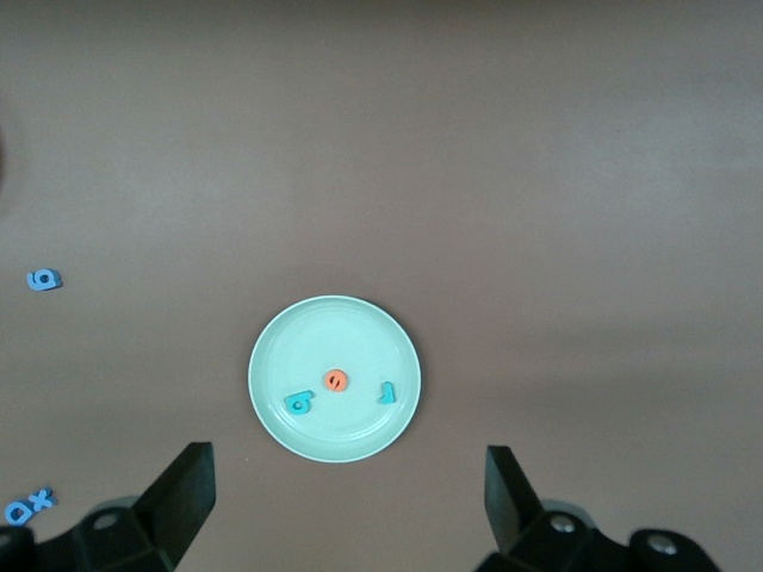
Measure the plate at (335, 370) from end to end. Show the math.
True size ~ 19.9 cm
Endpoints: (248, 378), (420, 378)
Size in pixels = 420 - 248 = 172 px
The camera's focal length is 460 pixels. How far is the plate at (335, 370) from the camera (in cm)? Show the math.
Distance from the camera = focal length * true size / size in pixels = 460 * 19.9 / 172 = 53.2 cm
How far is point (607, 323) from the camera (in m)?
0.540
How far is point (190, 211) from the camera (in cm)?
53.9
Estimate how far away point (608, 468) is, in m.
0.557
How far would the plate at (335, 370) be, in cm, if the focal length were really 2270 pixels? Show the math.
Distance from the camera = focal length * true size / size in pixels = 2270 * 19.9 / 172 = 262.6 cm
